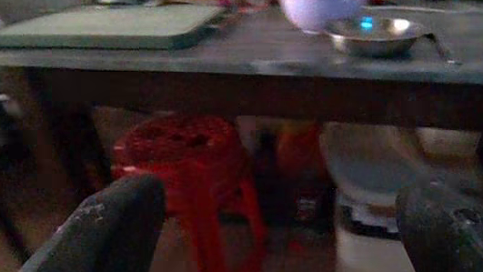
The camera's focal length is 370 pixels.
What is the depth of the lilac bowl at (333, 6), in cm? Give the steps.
Physical size ≈ 13.5 cm
Edge pixels: (282, 10), (362, 5)
Size in the image = sqrt((362 - 282)^2 + (10 - 5)^2) = 80 px
Depth = focal length * physical size / size in the image = 370 * 13.5 / 80 = 62.4 cm
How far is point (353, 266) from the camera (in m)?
1.06
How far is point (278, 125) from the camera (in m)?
1.07
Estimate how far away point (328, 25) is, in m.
0.58
